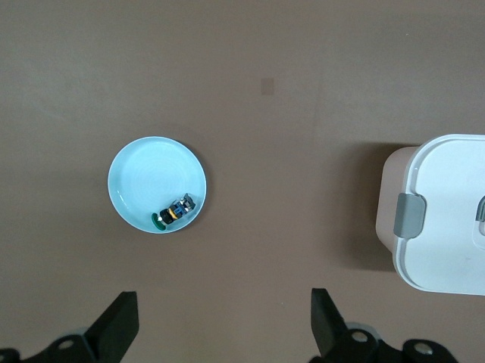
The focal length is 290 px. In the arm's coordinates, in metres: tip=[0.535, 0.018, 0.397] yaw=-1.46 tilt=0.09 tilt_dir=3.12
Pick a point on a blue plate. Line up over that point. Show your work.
Blue plate: at (148, 174)
Spot straight below the gripper: (242, 179)
Error right in the picture ≈ -0.180 m
Error up in the picture ≈ 0.014 m
Picture right, in the arm's axes = (cos(yaw), sin(yaw)) = (cos(-1.46), sin(-1.46)) = (0.111, -0.994)
Picture up, in the arm's axes = (-sin(yaw), cos(yaw)) = (0.994, 0.111)
Move = error right × picture right + error up × picture up = -0.180 × (0.111, -0.994) + 0.014 × (0.994, 0.111) = (-0.006, 0.180) m
Goal = tip + move = (0.535, 0.018) + (-0.006, 0.180) = (0.529, 0.198) m
Distance to move = √((-0.006)² + 0.180²) = 0.180 m
Lined up before the move (within 0.02 m)? 0.180 ≥ 0.02, so no
